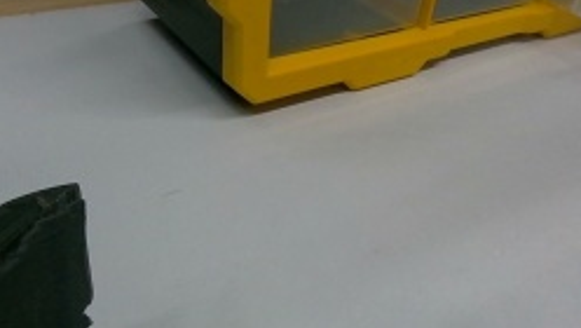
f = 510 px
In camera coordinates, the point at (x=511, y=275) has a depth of 20 centimeters.
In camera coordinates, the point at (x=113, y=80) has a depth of 29 centimeters.
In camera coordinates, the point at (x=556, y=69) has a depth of 35 centimeters.
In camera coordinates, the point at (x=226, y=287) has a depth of 18 centimeters.
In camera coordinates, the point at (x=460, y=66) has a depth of 34 centimeters.
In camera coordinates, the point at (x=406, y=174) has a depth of 24 centimeters.
